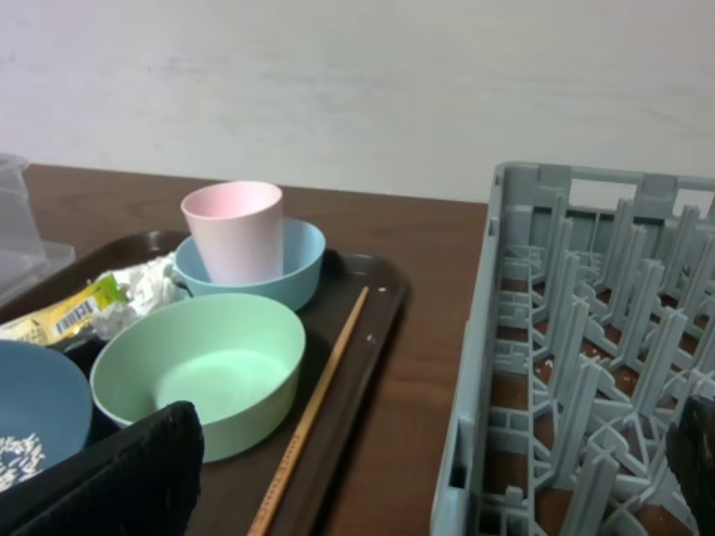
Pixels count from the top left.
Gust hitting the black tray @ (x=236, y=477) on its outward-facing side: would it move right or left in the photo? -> Right.
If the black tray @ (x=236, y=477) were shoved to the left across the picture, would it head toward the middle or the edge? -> The edge.
